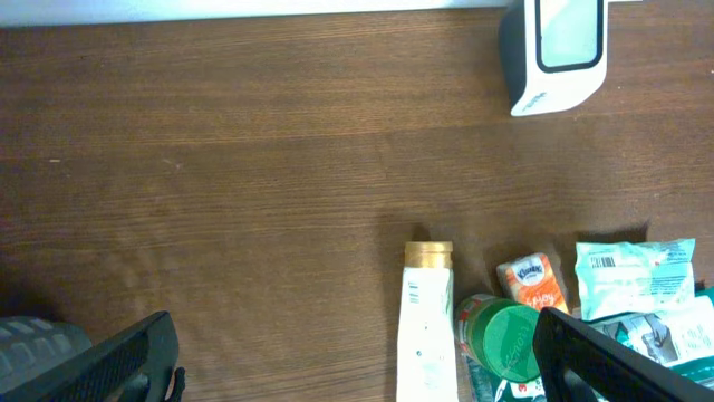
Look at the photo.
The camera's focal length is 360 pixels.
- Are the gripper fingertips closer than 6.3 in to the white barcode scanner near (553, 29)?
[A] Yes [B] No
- B
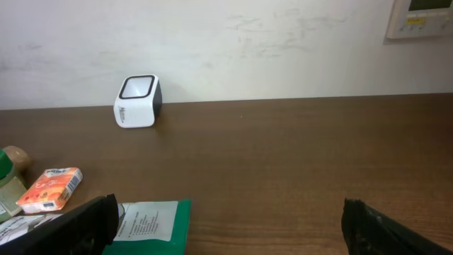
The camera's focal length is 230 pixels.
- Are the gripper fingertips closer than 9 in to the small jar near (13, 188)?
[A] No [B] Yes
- A
